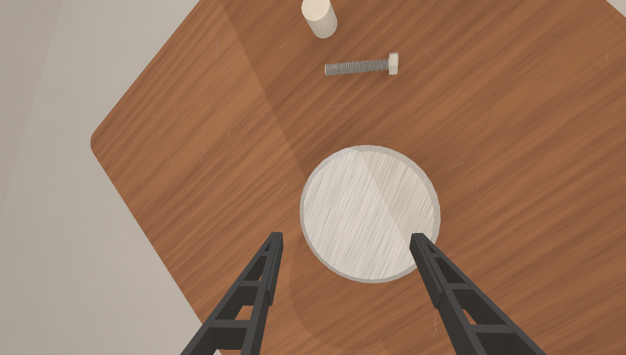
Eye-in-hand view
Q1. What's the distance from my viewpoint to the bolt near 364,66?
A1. Looks like 18.3 cm.

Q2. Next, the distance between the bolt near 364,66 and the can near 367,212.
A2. They're about 10.0 cm apart.

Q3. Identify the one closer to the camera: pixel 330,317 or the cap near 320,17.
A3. The cap near 320,17.

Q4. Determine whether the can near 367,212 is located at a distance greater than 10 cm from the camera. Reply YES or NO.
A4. YES

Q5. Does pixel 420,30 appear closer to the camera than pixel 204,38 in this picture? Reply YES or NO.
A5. YES

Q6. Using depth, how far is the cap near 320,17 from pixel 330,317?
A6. Roughly 21.3 cm in a straight line.

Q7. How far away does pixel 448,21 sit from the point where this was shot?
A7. Its depth is about 17.6 cm.

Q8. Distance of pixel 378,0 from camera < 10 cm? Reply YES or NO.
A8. NO

